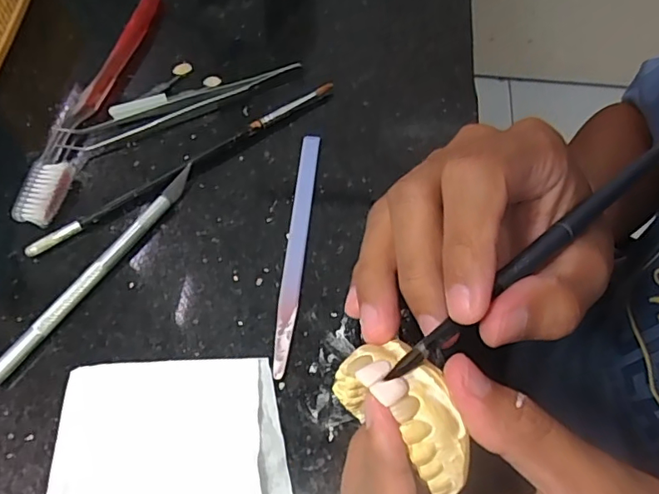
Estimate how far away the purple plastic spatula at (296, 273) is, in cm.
26.9
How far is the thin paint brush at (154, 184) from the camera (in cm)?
29.1
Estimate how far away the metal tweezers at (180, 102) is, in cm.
31.0
